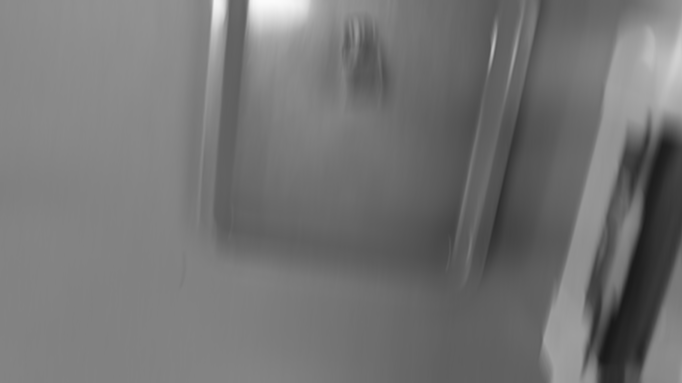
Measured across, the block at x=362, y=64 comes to 32 mm.
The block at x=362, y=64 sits 482 mm from the camera.
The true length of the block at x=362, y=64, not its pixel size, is 58 mm.
